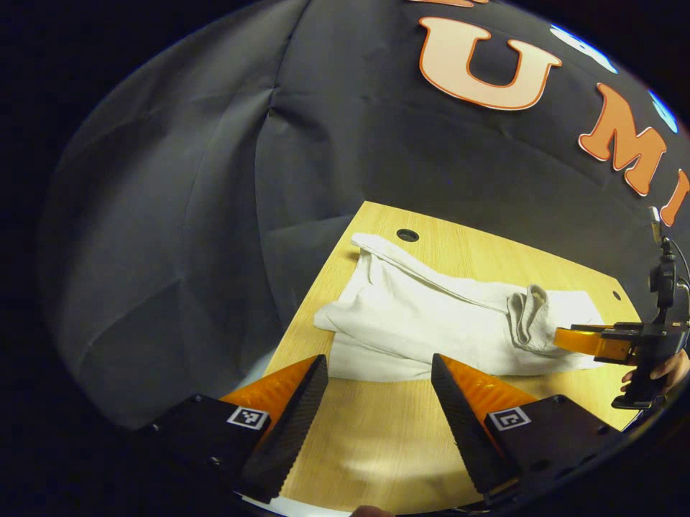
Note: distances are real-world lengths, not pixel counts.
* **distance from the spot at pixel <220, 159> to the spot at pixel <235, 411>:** 0.572 m.
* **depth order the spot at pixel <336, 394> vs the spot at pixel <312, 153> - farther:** The spot at pixel <312, 153>.
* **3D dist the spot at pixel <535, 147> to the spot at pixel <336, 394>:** 0.709 m.
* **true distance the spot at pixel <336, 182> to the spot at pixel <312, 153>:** 0.121 m.
